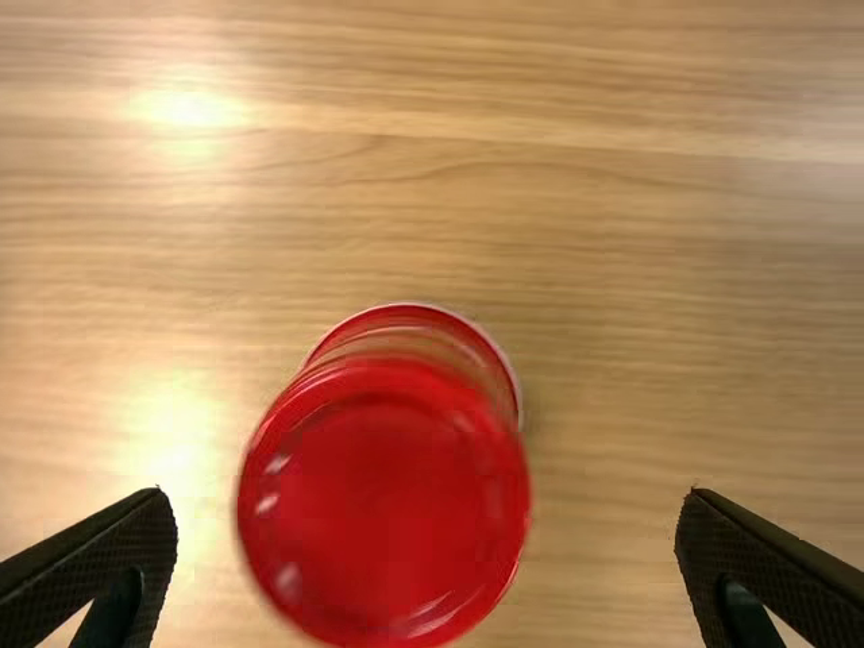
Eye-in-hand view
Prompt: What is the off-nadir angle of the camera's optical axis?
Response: Approximately 0 degrees

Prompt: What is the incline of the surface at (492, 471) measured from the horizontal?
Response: Approximately 8 degrees

